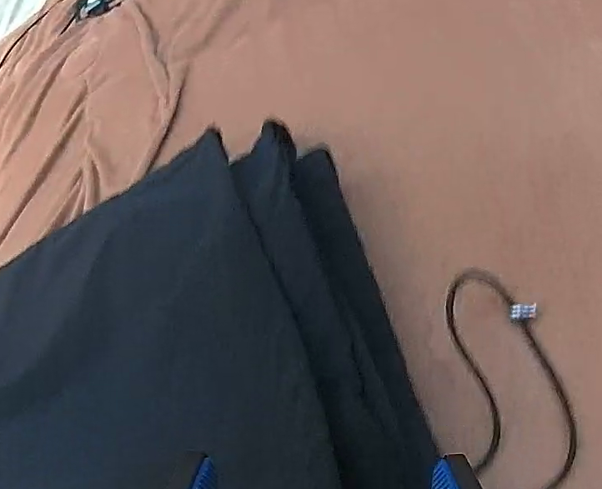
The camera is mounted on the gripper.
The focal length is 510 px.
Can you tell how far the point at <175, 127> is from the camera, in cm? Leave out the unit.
38

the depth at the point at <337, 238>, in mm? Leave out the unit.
267

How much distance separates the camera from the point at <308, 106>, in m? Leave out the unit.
0.34

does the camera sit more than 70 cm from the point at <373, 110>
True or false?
false

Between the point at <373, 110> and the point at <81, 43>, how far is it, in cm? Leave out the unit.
42

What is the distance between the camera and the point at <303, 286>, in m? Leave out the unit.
0.24

